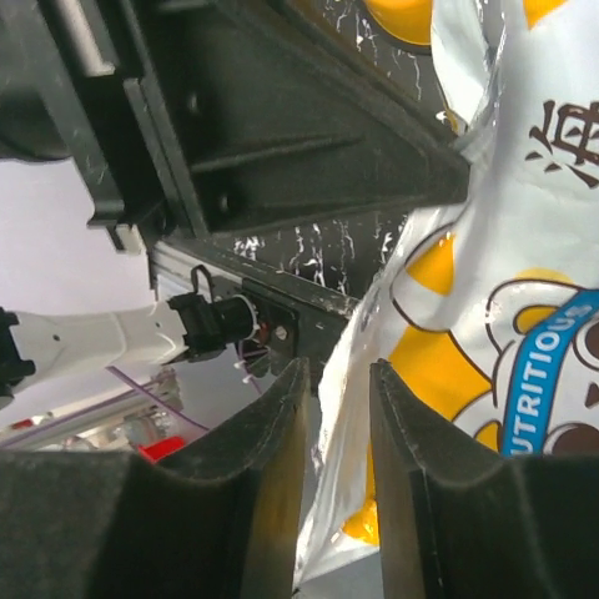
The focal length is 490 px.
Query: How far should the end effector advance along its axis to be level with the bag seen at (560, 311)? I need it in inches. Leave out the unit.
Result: 1.4
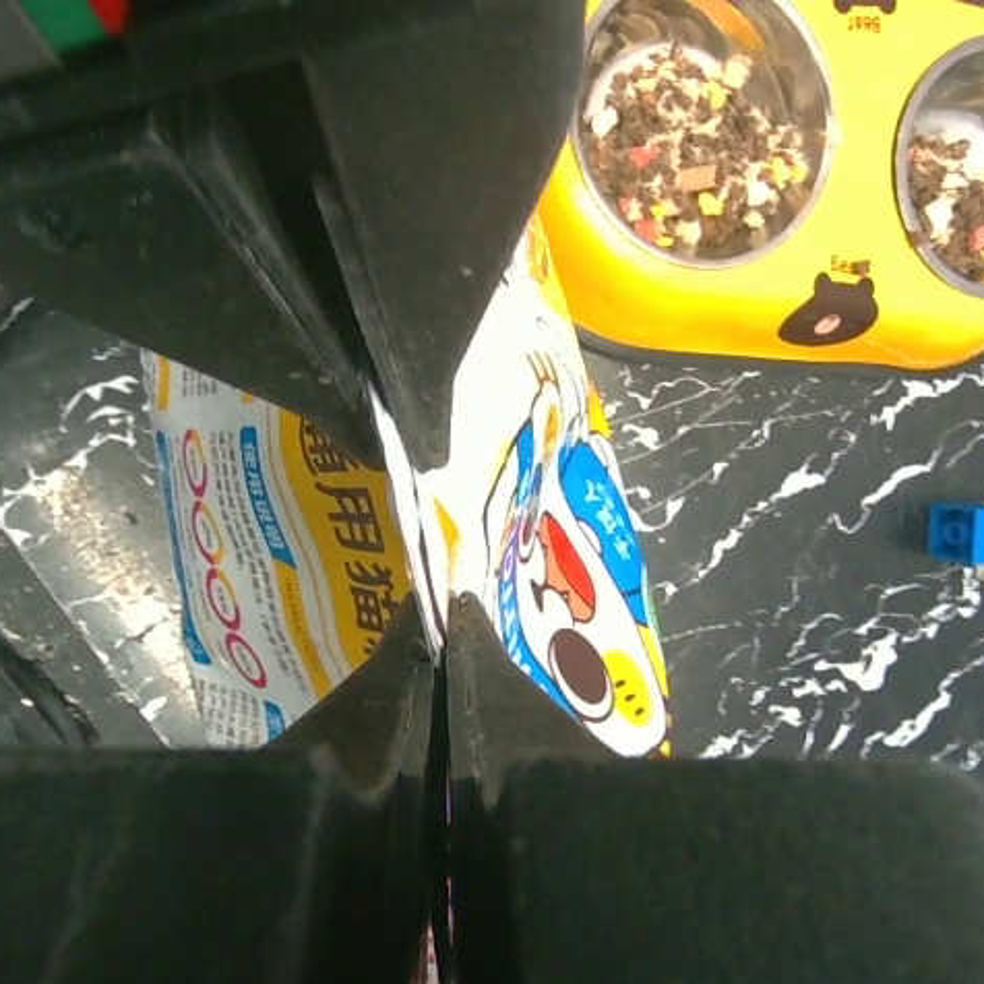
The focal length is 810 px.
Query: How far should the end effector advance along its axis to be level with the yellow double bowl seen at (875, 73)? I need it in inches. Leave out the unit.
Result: 13.4
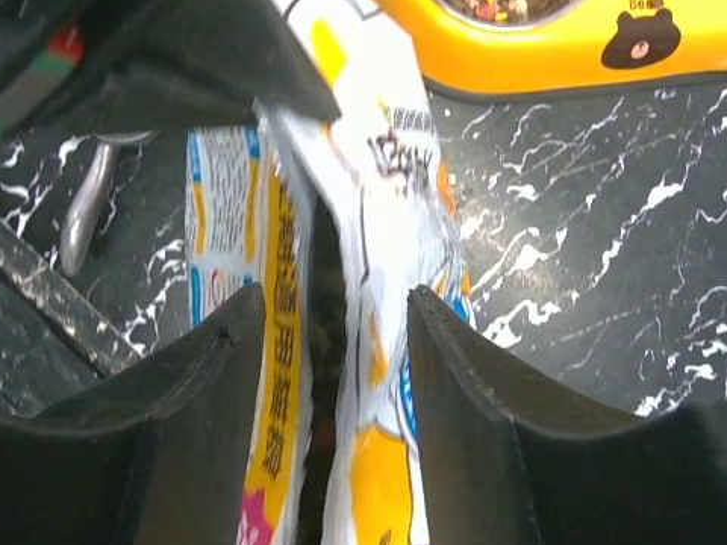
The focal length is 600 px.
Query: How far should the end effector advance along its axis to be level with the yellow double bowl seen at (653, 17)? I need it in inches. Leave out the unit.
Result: 10.7
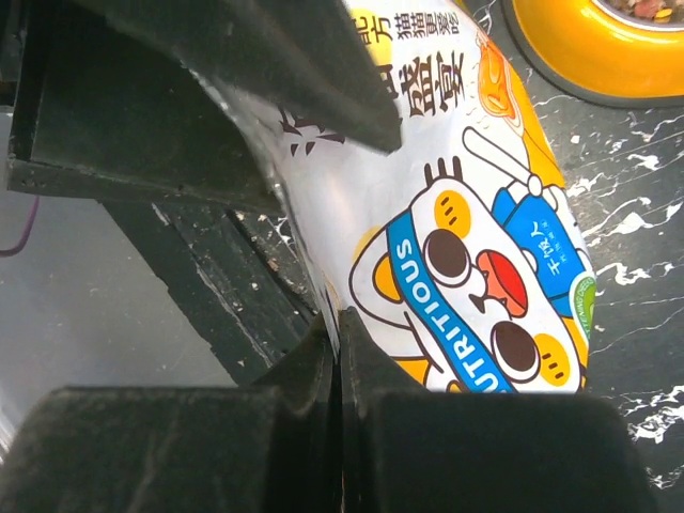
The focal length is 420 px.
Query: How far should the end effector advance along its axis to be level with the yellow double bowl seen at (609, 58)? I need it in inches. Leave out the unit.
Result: 8.2
